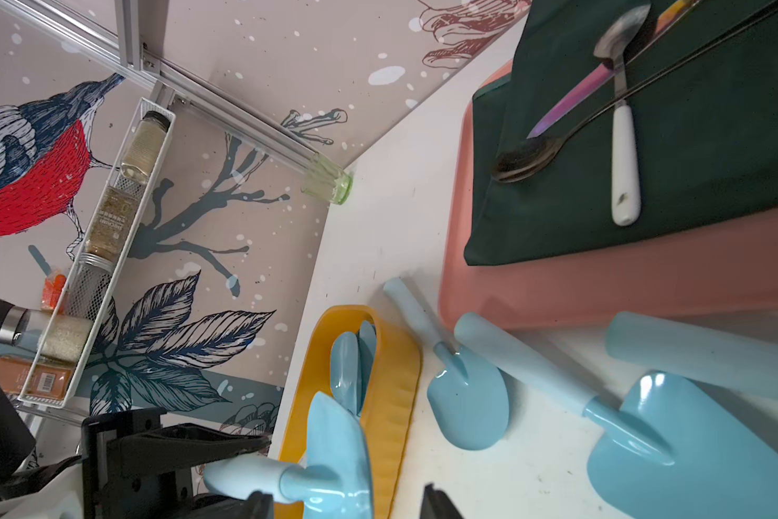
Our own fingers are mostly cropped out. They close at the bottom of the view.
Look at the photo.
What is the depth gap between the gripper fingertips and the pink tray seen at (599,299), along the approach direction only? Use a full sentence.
Projected onto the approach axis, the distance from the fingertips to the pink tray seen at (599,299) comes to 5.8 inches.
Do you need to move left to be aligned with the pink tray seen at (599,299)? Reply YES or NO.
NO
